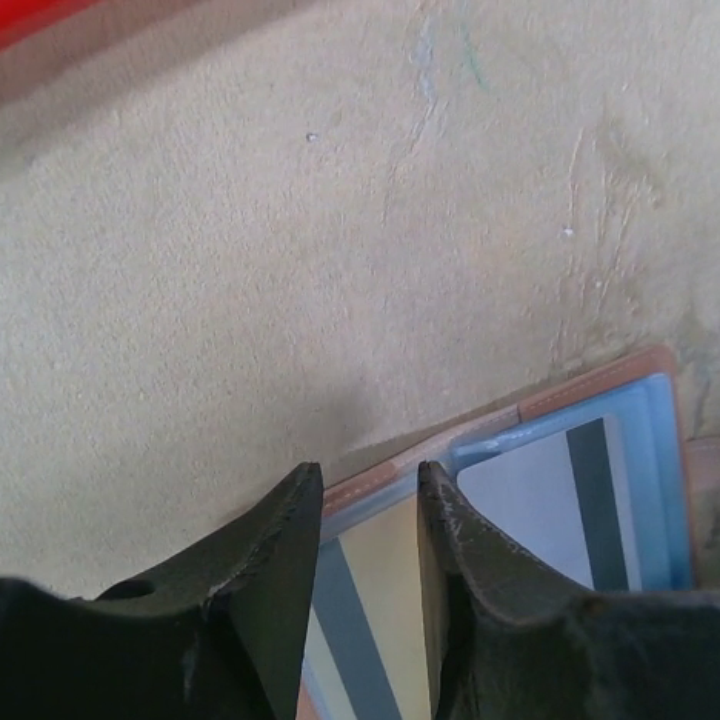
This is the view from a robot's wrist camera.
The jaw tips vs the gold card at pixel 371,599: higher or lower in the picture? higher
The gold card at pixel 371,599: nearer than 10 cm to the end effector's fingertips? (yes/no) yes
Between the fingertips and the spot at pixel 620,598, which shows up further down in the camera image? the spot at pixel 620,598
